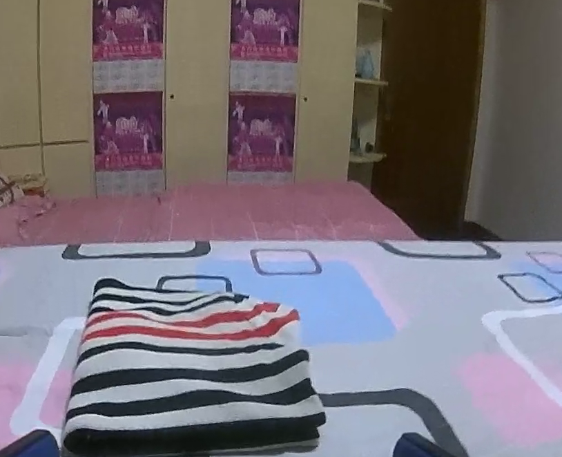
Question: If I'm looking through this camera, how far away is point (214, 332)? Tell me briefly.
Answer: The z-distance from the camera to point (214, 332) is 0.51 m.

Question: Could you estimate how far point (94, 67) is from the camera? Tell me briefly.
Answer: In this image, the depth of point (94, 67) is roughly 2.66 m.

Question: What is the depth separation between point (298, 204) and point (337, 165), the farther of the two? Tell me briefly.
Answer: Along the optical axis, point (337, 165) is offset behind point (298, 204) by 0.91 m.

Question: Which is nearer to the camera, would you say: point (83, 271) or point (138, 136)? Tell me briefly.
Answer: Comparing point (83, 271) with point (138, 136), the nearer to the camera is point (83, 271).

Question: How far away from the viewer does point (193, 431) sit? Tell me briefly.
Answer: Point (193, 431) lies at roughly 0.38 m from the camera.

